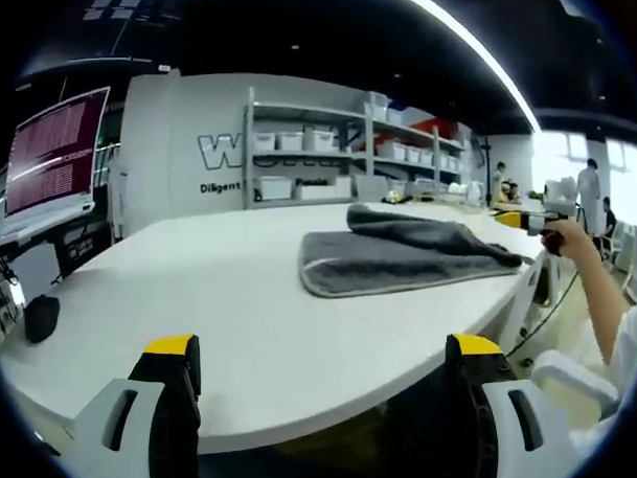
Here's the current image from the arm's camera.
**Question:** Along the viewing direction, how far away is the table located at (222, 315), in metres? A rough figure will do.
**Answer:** Around 0.20 metres.

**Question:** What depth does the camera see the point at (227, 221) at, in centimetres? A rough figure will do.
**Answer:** Around 82 centimetres.

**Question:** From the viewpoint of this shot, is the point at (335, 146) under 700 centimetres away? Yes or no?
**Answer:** Yes.

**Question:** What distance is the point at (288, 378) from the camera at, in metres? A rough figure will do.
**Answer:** Around 0.13 metres.

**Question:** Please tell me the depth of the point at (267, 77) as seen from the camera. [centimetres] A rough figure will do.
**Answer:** Around 250 centimetres.

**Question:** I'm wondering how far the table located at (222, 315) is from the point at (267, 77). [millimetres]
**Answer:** Around 3365 millimetres.

